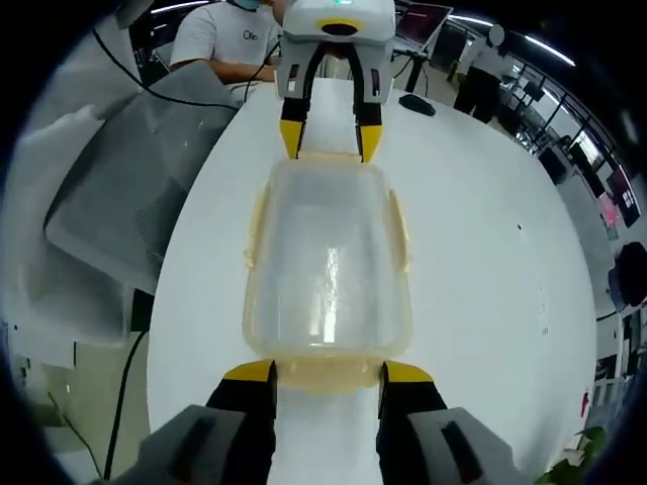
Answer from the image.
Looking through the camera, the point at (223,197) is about 25.9 cm away.
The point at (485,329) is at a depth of 21.0 cm.
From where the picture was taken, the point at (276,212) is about 24.6 cm away.
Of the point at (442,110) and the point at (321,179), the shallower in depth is the point at (321,179).
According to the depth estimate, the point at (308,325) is 17.7 cm from the camera.
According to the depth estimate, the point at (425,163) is 32.3 cm from the camera.
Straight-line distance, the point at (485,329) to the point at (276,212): 31.0 cm.
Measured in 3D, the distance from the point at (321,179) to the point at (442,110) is 55.2 cm.
